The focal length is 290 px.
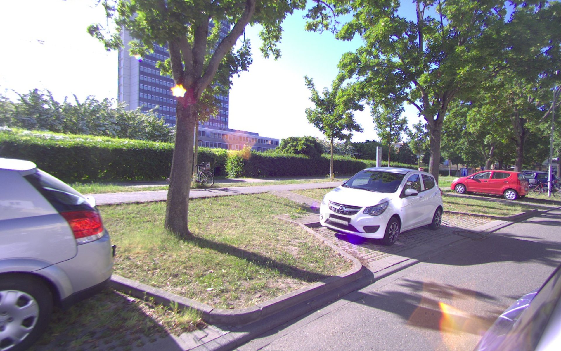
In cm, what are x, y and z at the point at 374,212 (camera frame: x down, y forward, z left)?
(75, 558, -188)

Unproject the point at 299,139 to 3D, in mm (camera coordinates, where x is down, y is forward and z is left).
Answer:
(-2645, 24878, -1992)

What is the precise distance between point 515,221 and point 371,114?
749 inches

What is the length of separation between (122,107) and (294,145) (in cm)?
1730

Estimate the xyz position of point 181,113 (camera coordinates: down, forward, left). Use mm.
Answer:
(-1005, 5142, 1680)

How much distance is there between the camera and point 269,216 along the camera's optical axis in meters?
7.29

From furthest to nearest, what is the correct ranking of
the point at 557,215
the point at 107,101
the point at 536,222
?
1. the point at 107,101
2. the point at 557,215
3. the point at 536,222

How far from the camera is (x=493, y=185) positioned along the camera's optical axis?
15.5 m

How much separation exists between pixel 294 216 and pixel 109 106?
29264 millimetres

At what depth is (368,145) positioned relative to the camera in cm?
7366

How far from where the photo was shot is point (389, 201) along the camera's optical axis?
5717 millimetres

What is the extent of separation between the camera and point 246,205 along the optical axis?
27.3 ft

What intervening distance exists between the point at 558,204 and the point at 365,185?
1328cm

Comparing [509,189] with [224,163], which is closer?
[509,189]

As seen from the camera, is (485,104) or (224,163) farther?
(224,163)

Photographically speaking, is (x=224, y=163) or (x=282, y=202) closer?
(x=282, y=202)

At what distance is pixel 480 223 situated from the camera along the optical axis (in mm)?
8134

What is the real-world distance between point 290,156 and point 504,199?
12.6 metres

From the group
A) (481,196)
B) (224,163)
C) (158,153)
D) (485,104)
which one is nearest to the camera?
(158,153)

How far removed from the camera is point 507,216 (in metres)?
9.10

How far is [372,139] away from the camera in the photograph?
78605 mm

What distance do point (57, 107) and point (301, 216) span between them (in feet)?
83.7

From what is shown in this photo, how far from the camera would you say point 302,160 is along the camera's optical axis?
2221cm
